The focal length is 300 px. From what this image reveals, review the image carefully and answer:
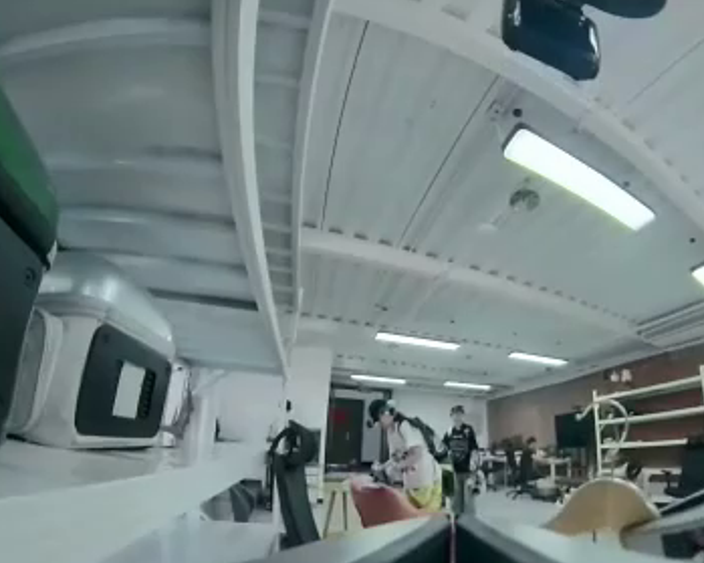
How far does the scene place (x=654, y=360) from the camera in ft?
10.33

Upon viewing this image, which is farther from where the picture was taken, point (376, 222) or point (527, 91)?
point (376, 222)

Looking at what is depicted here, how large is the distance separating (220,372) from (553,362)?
469.3 cm

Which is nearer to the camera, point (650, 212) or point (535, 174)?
point (650, 212)

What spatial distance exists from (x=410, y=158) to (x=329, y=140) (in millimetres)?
541

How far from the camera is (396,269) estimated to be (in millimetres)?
2972

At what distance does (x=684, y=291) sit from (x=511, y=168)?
302.5 centimetres

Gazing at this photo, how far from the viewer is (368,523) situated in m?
1.30

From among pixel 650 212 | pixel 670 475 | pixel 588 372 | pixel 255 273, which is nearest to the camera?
pixel 255 273

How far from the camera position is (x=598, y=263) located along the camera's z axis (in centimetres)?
249.7

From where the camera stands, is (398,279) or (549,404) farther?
(549,404)

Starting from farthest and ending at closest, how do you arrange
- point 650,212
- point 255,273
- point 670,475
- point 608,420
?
point 608,420
point 670,475
point 650,212
point 255,273

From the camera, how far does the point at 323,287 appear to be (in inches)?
150.09

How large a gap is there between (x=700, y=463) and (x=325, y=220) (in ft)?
16.20

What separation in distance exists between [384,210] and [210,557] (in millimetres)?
2469

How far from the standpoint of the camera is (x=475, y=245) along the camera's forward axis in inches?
107.87

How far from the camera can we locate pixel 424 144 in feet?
6.49

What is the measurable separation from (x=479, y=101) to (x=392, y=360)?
4.34 meters

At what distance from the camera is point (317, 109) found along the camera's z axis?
190.9cm

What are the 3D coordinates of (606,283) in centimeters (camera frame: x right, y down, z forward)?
(281.4, -14.4, 271.8)

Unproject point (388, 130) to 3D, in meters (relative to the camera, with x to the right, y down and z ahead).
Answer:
(0.186, -0.964, 1.950)

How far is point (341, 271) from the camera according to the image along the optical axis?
11.326ft

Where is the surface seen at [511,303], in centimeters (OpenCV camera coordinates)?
(194.9, 20.8, 345.5)
